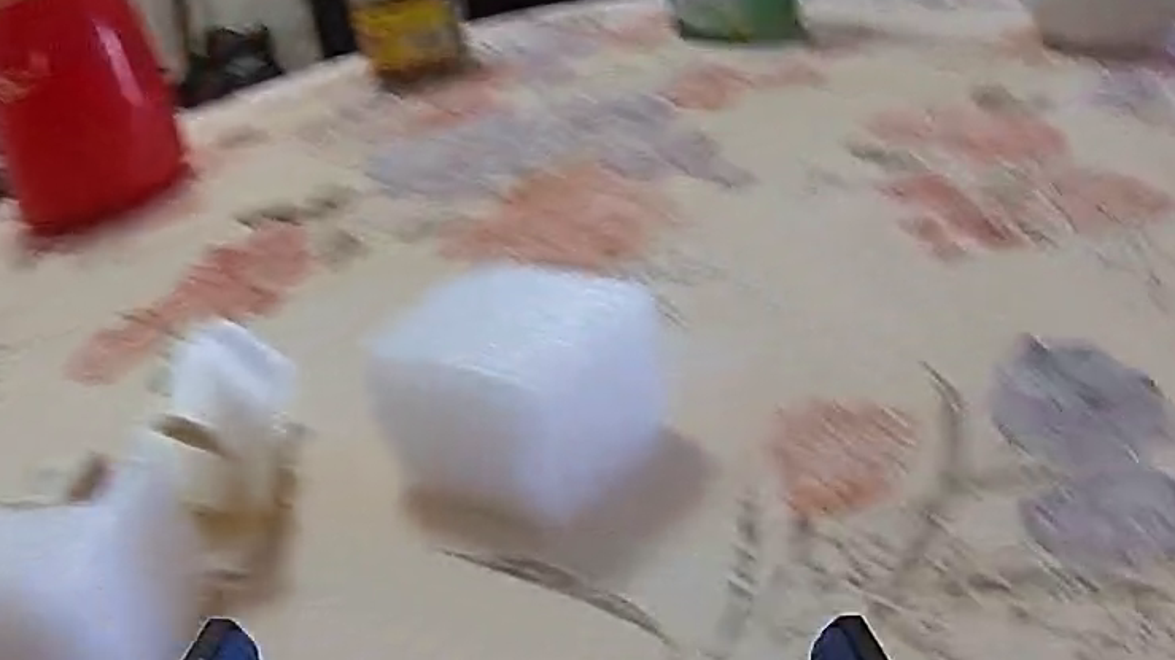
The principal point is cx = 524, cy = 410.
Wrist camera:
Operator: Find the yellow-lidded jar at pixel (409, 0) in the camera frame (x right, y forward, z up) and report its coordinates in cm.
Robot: -9.9, 71.4, 30.6
